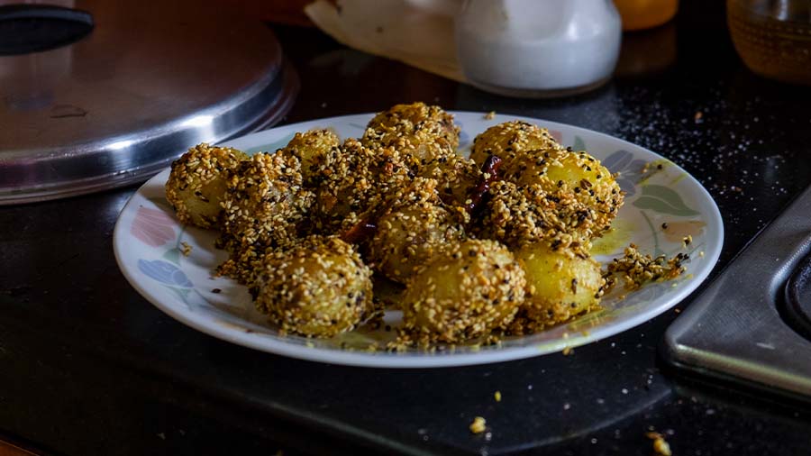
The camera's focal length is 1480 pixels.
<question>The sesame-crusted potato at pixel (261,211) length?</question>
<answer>5 cm</answer>
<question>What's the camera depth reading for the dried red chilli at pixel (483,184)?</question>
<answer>62 cm</answer>
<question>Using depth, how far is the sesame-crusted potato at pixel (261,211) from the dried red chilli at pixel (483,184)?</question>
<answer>9 cm</answer>
